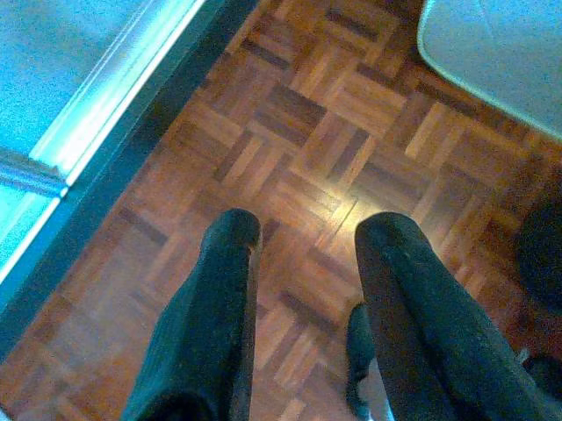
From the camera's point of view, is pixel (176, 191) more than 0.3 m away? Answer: Yes
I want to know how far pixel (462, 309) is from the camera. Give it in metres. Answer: 0.062
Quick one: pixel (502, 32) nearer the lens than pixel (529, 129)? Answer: Yes
